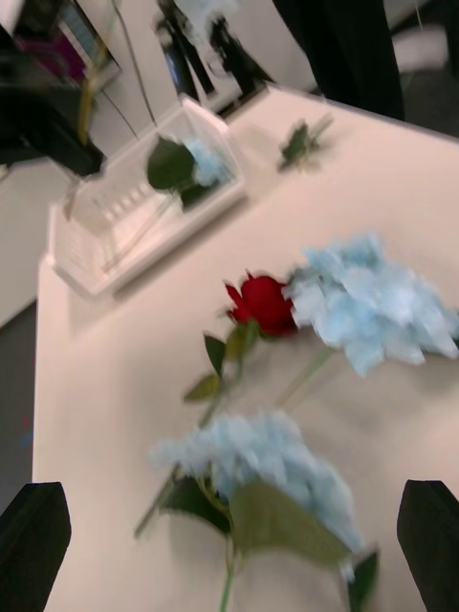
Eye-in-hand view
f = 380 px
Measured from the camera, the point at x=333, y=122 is 25.5 inches away.
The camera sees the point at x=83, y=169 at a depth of 13.0 inches.
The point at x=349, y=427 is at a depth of 13.4 inches.
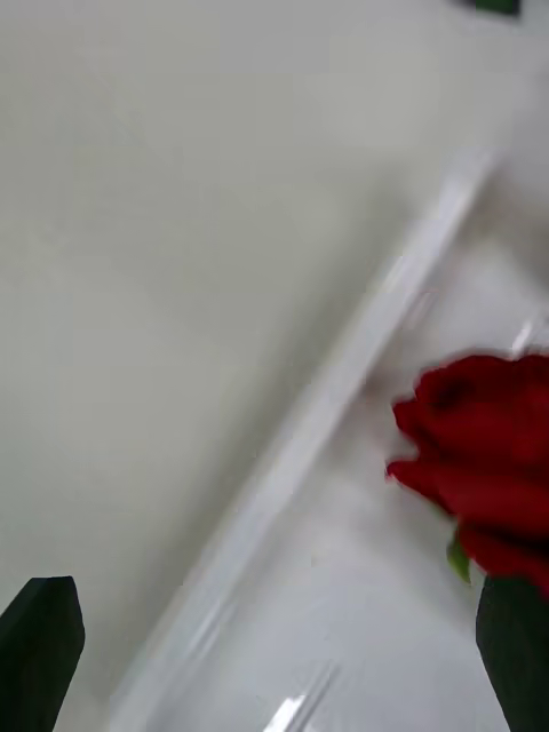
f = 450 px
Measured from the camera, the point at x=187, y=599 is 8.2 inches away.
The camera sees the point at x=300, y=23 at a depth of 8.9 inches.
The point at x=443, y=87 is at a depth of 8.6 inches.
